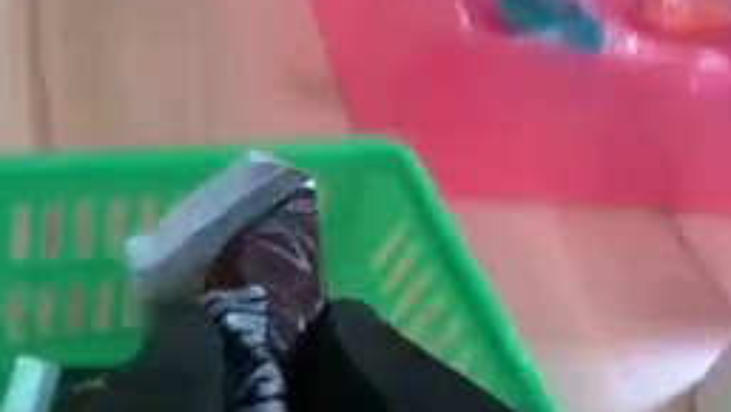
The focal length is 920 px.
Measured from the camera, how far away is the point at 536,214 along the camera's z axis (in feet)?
1.035

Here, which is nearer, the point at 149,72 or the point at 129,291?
the point at 129,291

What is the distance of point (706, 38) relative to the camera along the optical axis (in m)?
0.430

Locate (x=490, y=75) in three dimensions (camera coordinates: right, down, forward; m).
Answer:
(0.033, -0.036, 0.263)

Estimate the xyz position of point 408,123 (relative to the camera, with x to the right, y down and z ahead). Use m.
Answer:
(0.011, -0.024, 0.278)

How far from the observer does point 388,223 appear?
224 mm

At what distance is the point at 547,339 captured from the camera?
0.280m

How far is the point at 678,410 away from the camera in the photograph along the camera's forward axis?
0.280 m

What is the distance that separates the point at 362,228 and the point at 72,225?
7.1cm

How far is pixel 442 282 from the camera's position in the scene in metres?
0.210

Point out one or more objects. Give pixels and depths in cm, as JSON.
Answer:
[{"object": "dark candy", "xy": [257, 271], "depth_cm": 10.7}]

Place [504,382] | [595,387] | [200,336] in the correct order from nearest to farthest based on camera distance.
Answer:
[200,336] < [504,382] < [595,387]

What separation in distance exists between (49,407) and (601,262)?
0.605 feet

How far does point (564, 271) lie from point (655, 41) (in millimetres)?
155

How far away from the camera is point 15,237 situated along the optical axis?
18.9 cm

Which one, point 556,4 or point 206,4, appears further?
point 556,4

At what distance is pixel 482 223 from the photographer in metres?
0.304

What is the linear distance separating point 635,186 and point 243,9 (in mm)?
147
